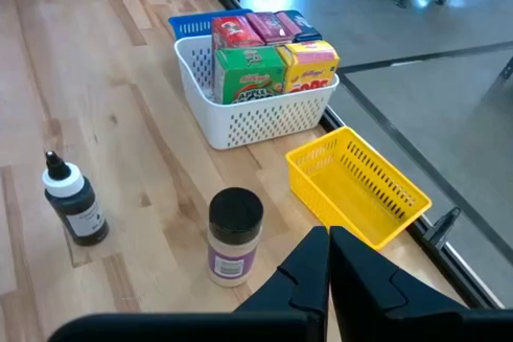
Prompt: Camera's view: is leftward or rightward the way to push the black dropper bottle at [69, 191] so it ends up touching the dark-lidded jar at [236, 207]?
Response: Rightward.

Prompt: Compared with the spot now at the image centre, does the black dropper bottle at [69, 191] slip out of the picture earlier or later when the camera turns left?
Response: Later.

